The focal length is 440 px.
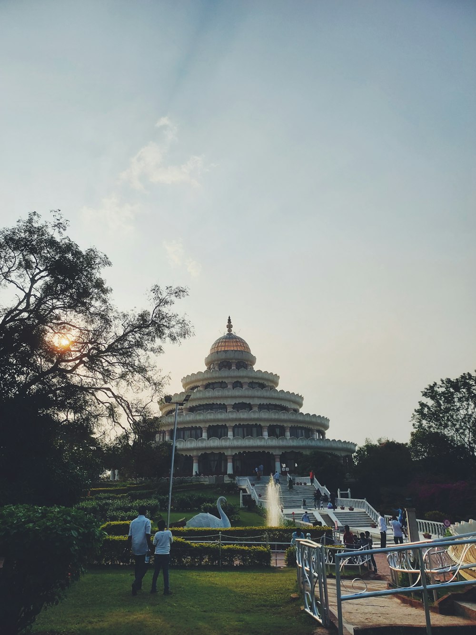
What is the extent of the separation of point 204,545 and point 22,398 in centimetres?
804

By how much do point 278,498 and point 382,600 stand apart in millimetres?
25753

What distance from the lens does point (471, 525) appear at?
820 centimetres

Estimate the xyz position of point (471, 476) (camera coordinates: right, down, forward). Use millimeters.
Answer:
(19696, 13399, 36812)

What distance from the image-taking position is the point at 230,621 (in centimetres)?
771

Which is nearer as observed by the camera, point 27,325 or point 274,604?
point 274,604

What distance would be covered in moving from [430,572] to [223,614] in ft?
12.7

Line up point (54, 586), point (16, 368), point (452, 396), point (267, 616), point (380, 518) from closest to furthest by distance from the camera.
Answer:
1. point (54, 586)
2. point (267, 616)
3. point (16, 368)
4. point (380, 518)
5. point (452, 396)

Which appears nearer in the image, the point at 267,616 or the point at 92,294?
the point at 267,616

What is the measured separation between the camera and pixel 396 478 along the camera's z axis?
131 ft

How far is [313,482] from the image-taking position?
121ft

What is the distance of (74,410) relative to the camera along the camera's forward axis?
17281 mm

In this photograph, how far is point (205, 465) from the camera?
154 ft

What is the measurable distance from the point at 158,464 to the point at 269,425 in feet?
99.2

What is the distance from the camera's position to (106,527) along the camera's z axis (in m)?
16.9

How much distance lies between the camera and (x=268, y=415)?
4866 centimetres

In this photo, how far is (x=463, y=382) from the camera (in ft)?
139

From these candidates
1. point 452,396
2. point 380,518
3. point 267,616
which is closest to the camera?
point 267,616

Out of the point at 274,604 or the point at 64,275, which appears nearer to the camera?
the point at 274,604

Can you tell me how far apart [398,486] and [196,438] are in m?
21.0

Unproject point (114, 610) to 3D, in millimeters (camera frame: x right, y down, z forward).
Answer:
(-2380, 5629, 8359)

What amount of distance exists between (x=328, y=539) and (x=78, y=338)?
13.5 meters

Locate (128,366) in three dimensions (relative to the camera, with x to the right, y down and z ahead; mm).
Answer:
(-4833, 2169, 19266)
